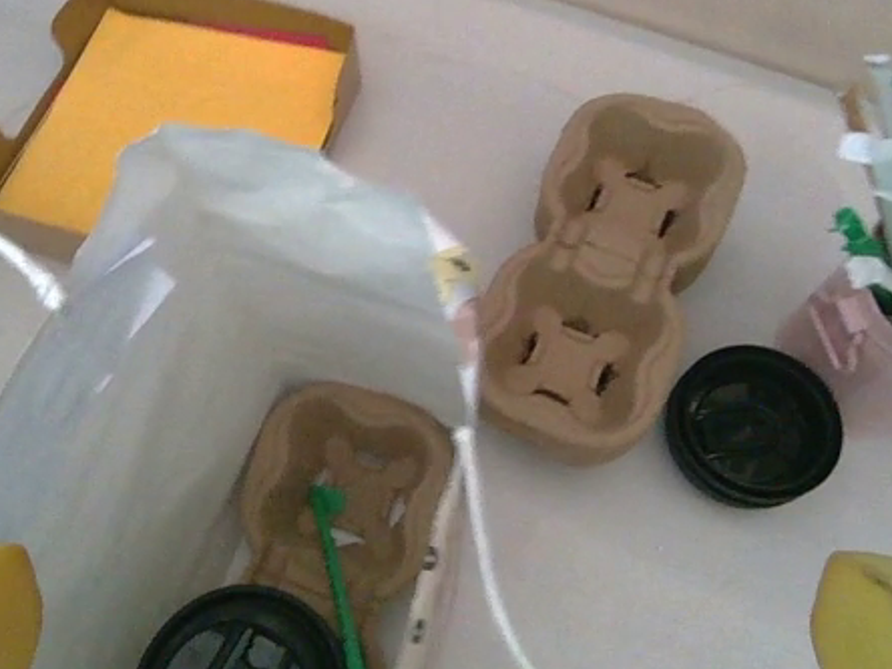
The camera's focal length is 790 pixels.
Distance of the white handle near x=41, y=280 from the gripper fingertips? Reply in plain English.
I'd put it at 6.6 inches.
Quick one: fingertip distance to the green stir stick near x=326, y=501? Reply in plain English.
approx 14.6 inches
Estimate how far the black round lid near x=754, y=420 sits to the left or right of the gripper tips. Reply in plain English.
Best guess: 7.4 inches to the right.
How far does the hand need to go straight ahead to be even with the black round lid near x=754, y=420? Reply in plain English.
The black round lid near x=754, y=420: 12.0 inches.
